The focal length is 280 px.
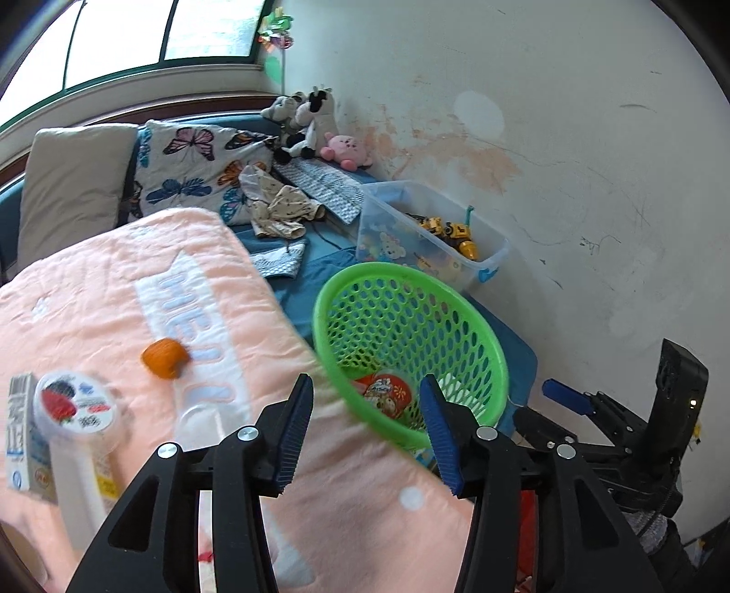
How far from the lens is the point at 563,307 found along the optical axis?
73.1 cm

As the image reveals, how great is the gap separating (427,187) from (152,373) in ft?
3.180

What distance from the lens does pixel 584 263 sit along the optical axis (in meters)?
0.638

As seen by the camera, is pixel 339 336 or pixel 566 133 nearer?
pixel 339 336

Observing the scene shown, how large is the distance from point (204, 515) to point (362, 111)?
1297 mm

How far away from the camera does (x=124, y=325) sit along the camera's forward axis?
0.751 ft

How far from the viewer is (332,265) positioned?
868 millimetres

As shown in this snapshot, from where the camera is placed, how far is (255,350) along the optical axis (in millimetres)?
262

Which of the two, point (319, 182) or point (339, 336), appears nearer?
point (339, 336)

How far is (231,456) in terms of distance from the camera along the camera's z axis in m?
0.065

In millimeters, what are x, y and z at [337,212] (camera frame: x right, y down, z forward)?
(-92, -343, 944)

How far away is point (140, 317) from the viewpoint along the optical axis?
0.799 feet

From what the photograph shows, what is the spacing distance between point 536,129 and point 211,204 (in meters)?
1.090

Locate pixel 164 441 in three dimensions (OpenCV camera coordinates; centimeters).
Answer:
(-16.8, 11.0, 17.3)

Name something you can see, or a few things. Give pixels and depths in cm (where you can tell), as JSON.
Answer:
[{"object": "milk carton", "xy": [20, 433]}, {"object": "green mesh basket", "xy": [461, 319]}, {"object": "clear toy box", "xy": [434, 237]}, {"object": "yogurt cup", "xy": [75, 403]}, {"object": "red snack wrapper", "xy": [388, 394], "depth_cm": 43.9}, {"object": "pink blanket", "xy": [114, 283]}]

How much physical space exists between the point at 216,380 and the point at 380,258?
684mm

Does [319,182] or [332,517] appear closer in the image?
[332,517]

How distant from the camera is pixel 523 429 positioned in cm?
16.4
